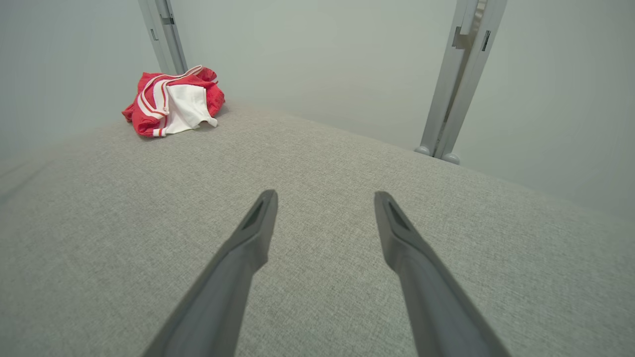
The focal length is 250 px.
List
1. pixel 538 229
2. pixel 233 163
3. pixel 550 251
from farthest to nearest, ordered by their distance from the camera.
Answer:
pixel 233 163, pixel 538 229, pixel 550 251

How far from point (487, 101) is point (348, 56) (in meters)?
0.33

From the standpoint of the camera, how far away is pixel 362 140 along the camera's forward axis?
38.4 centimetres

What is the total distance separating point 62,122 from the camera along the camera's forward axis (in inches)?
27.91

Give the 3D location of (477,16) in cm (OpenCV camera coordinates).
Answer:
(29.9, -30.0, 44.2)

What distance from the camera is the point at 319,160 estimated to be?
0.31 meters

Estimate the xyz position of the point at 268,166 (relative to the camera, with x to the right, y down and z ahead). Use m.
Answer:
(-0.059, -0.013, 0.295)

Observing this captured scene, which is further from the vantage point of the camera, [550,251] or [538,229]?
[538,229]

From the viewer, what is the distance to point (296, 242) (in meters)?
0.20

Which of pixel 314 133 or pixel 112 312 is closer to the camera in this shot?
pixel 112 312

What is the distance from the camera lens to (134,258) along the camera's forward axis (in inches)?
7.70

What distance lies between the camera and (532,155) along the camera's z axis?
0.50m

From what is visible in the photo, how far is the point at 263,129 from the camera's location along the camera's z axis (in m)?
0.39

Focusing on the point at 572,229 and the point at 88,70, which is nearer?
the point at 572,229

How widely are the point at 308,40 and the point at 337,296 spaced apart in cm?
66.4

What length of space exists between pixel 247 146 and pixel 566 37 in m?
0.55

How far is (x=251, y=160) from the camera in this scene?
30.4 centimetres

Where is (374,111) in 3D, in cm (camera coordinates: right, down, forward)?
(15.1, -17.4, 65.0)

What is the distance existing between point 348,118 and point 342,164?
439mm

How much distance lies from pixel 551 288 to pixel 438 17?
1.652 feet

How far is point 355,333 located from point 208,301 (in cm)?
12.1

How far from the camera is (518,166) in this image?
522mm

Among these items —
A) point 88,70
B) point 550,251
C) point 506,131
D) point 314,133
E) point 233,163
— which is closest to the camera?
point 550,251
